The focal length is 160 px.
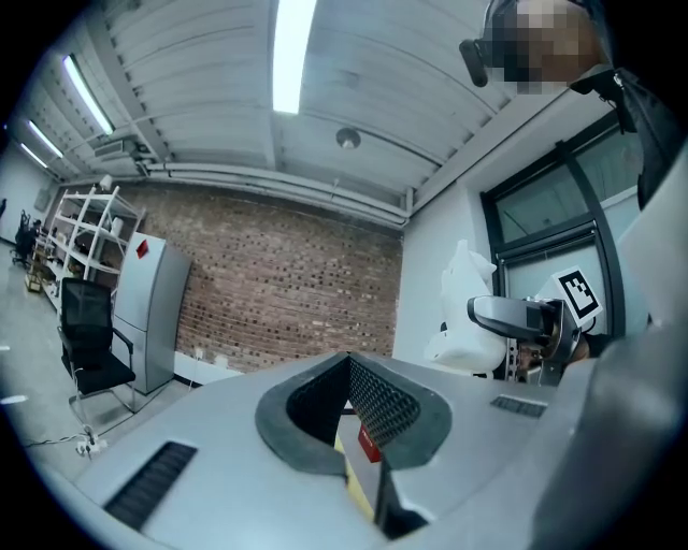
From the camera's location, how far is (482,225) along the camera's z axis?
3.896 feet

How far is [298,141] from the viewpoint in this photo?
1.41 meters

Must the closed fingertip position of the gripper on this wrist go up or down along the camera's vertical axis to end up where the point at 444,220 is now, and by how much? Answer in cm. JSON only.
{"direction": "up", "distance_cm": 60.6}

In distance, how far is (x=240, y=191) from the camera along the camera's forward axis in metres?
1.77

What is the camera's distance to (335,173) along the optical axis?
6.003ft

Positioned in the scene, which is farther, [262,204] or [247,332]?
[262,204]

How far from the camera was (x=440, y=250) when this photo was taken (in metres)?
1.51

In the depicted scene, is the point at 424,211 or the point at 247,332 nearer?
the point at 247,332

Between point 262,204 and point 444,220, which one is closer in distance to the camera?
point 444,220

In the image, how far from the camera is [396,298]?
2051mm

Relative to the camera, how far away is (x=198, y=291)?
144.5 cm

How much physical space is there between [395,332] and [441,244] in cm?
119.9

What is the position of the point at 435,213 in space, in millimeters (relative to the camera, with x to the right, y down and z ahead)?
(1028, -686, 1646)

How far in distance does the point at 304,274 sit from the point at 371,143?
1.56 metres

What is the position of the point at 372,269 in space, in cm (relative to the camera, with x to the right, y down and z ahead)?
(34.4, -5.5, 203.8)

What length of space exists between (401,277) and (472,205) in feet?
3.98

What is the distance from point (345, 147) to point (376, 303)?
166.1 cm

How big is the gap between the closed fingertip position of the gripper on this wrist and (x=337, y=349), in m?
1.82

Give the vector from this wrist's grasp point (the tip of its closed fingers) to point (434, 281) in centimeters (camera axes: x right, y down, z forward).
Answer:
(89.2, 3.3, 140.5)

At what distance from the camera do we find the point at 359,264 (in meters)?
2.00

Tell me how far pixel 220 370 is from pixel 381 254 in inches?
93.32

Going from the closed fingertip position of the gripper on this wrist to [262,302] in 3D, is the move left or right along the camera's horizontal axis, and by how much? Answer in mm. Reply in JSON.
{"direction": "left", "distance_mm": 898}

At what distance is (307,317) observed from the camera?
5.677ft

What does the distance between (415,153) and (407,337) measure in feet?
6.57

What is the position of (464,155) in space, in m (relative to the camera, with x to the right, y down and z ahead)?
(1.111, -1.102, 1.105)
